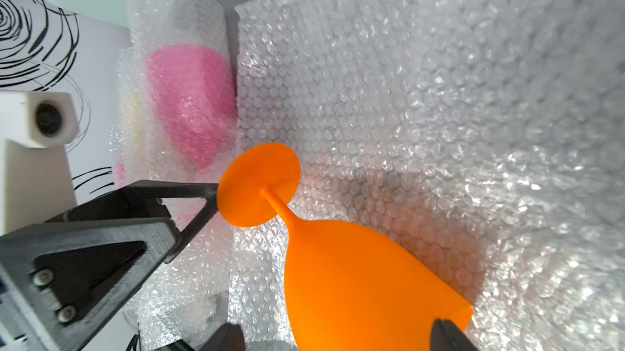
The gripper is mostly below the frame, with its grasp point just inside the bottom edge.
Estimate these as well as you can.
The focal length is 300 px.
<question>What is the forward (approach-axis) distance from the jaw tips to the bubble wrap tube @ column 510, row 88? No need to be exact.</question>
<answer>The bubble wrap tube @ column 510, row 88: 0.08 m.</answer>
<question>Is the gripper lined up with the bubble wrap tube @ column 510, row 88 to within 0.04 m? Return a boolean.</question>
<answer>false</answer>
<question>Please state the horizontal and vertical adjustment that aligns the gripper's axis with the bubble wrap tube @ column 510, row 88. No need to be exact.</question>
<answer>You'd move 0.08 m to the right and 0.06 m up.</answer>
